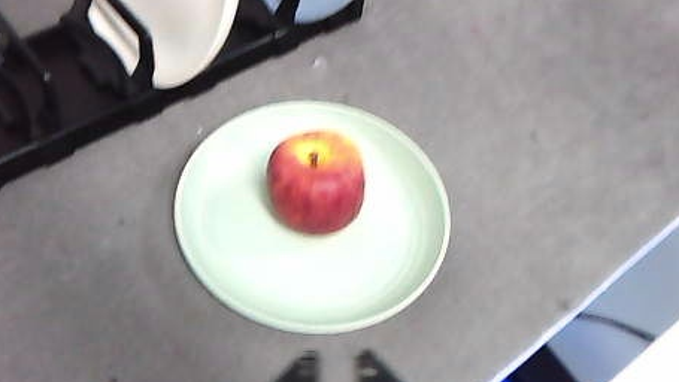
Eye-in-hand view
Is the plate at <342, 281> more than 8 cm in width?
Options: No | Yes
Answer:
Yes
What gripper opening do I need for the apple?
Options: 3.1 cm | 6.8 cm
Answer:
6.8 cm
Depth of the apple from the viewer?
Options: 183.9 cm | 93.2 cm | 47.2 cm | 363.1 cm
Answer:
47.2 cm
